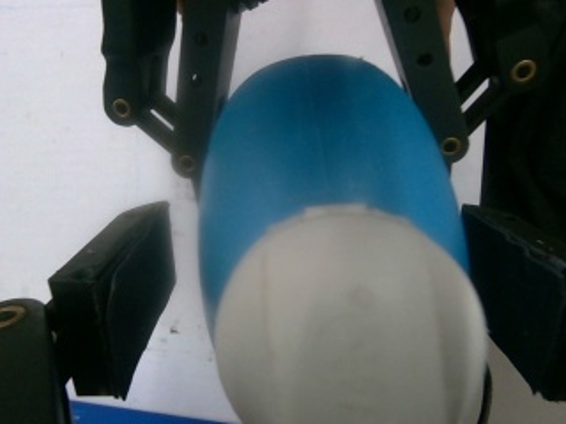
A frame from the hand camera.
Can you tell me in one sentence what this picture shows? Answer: A close-up of a rounded object with a blue body and a whitish end, seen between the black parts of a gripper over a pale surface.
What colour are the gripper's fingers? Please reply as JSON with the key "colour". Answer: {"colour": "black"}
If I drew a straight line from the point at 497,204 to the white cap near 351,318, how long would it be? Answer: 45.2 cm
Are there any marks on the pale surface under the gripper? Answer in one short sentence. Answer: Yes, there are a few small dark smudges on it.
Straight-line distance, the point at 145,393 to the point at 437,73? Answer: 37.5 cm
